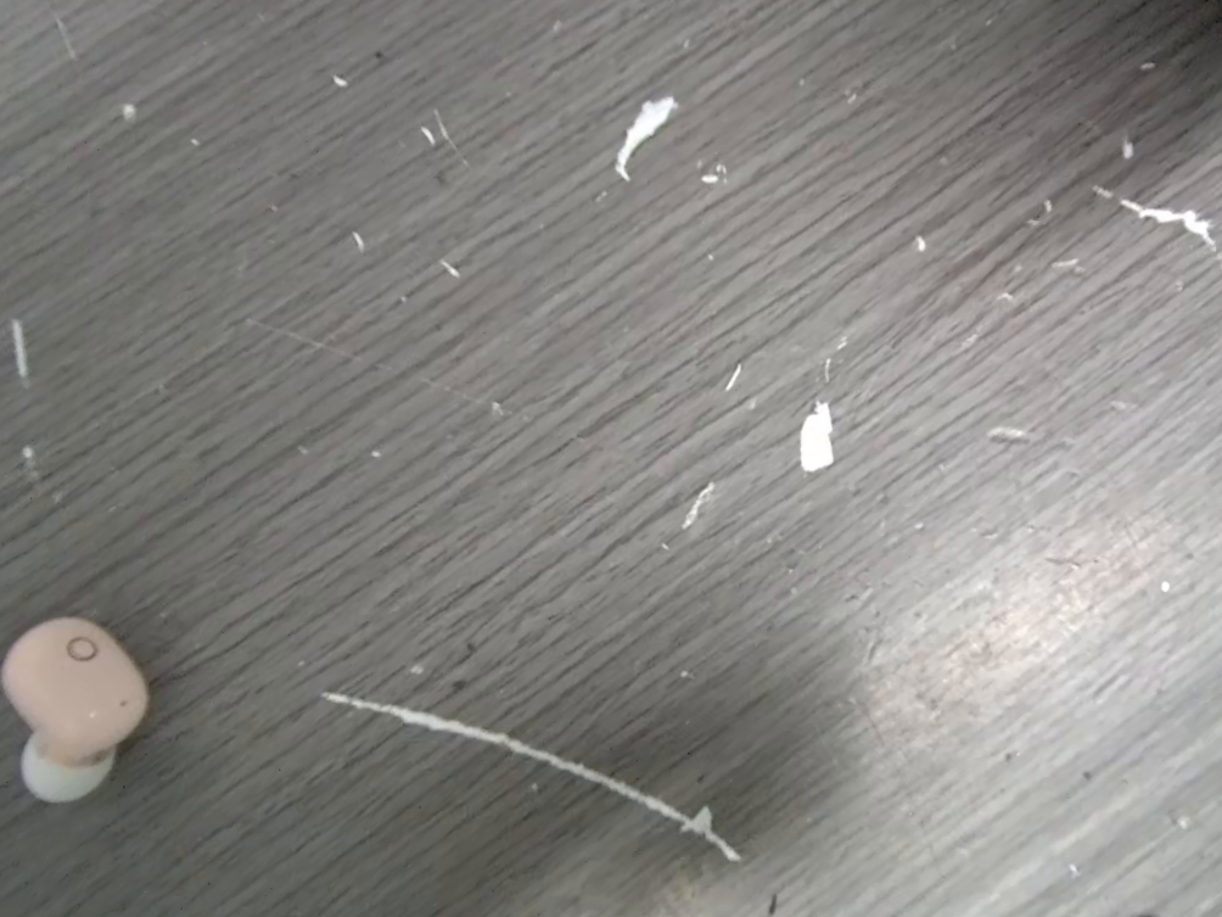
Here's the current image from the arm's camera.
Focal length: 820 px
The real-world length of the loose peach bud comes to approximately 27 mm.
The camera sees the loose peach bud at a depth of 129 mm.
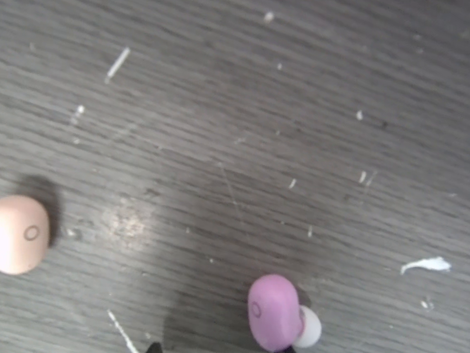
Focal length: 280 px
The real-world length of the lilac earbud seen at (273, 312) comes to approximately 28 mm.
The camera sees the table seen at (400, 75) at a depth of 77 mm.
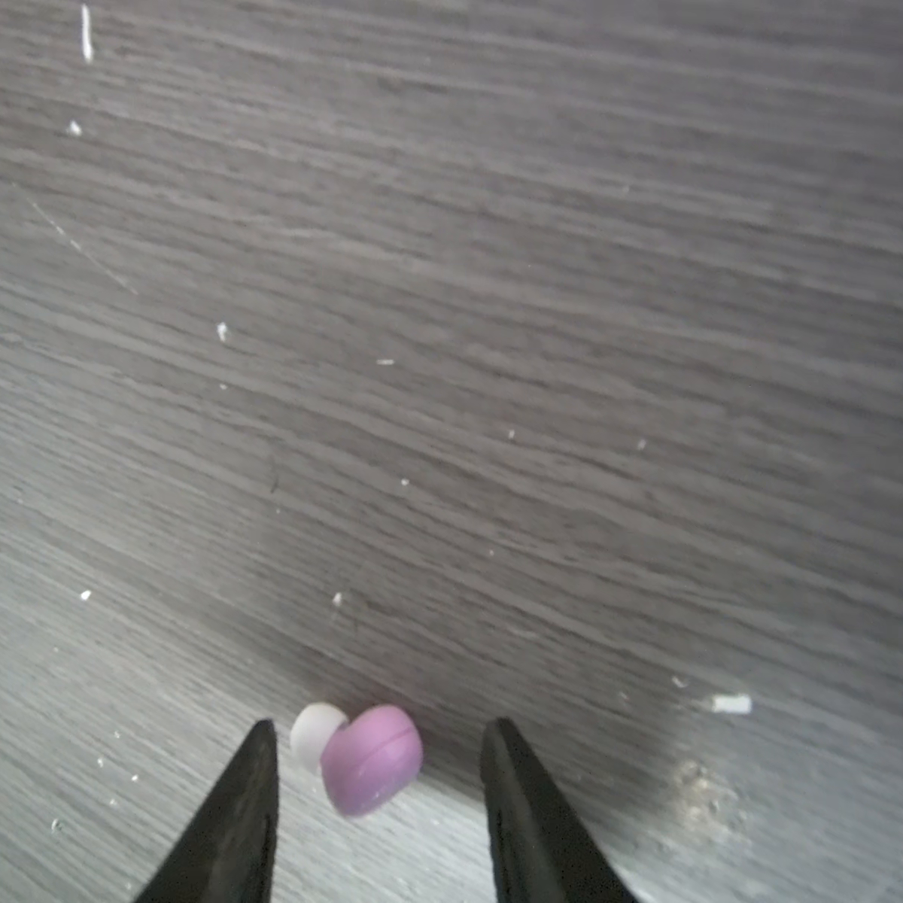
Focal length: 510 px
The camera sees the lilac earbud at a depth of 94 mm.
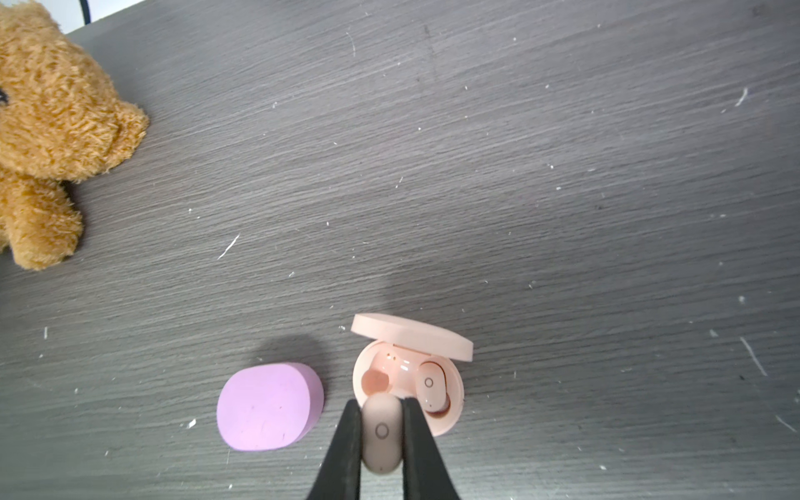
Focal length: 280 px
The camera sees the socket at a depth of 151 mm.
